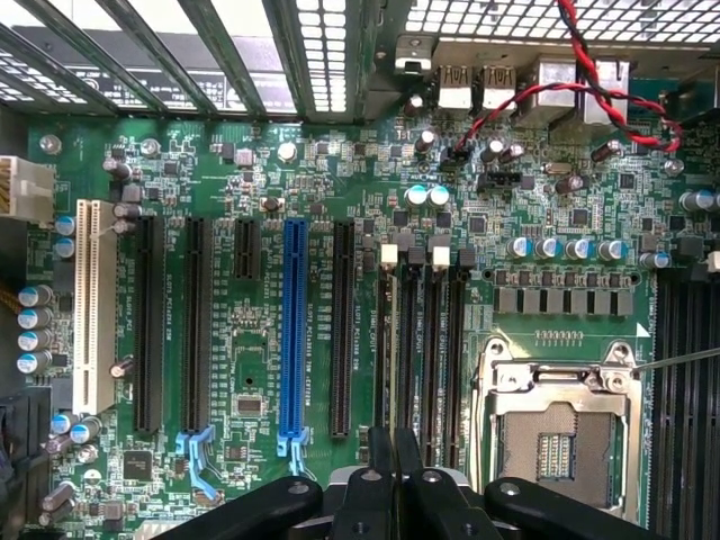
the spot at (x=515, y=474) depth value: 19.3 cm
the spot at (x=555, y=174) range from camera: 19.5 cm
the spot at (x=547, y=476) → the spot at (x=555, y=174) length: 13.3 cm
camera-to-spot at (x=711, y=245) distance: 19.6 cm
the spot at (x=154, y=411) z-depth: 18.5 cm
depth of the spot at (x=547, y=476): 19.4 cm
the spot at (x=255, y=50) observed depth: 19.1 cm
